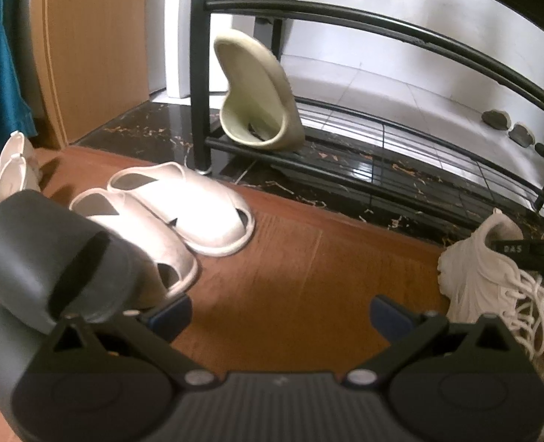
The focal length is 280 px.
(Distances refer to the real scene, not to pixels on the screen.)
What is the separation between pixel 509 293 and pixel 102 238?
35.9 cm

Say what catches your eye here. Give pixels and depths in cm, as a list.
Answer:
- black slide (51,264): 14.3 cm

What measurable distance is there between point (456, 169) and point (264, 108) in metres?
0.491

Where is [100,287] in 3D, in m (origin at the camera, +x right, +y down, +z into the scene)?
(-0.130, 0.049, 0.174)

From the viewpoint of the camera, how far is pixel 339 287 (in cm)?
28.0

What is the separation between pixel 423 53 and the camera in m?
1.193

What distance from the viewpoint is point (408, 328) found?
0.093 meters

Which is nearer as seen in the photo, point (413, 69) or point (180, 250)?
point (180, 250)

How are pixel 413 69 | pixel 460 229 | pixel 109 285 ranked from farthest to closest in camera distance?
1. pixel 413 69
2. pixel 460 229
3. pixel 109 285

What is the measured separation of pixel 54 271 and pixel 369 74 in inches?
63.92

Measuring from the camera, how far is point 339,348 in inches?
9.00

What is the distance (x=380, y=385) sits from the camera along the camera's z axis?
53 mm

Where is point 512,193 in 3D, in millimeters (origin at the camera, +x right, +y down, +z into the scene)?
(620, -80, 507)

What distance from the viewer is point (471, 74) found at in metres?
1.129

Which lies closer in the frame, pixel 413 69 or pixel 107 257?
pixel 107 257

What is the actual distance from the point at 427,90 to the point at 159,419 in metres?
1.773

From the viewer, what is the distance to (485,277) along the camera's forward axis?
19.8 centimetres

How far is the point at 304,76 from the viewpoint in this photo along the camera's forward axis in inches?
40.56
